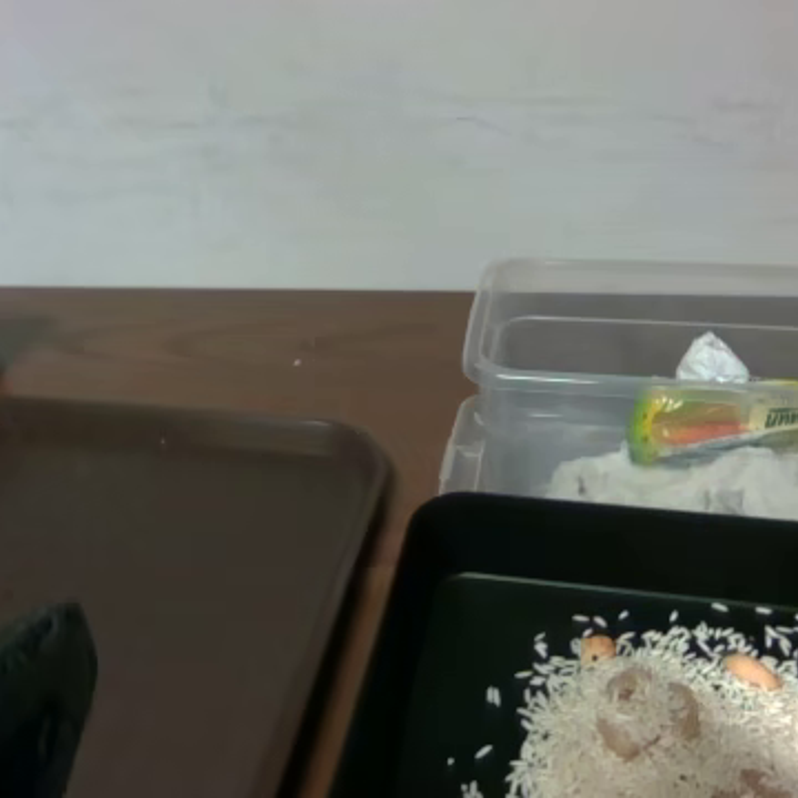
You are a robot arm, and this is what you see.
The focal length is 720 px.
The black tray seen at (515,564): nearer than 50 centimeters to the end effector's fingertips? Yes
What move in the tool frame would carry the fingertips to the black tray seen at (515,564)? 3.6 centimeters right, then 13.4 centimeters down, then 19.3 centimeters forward
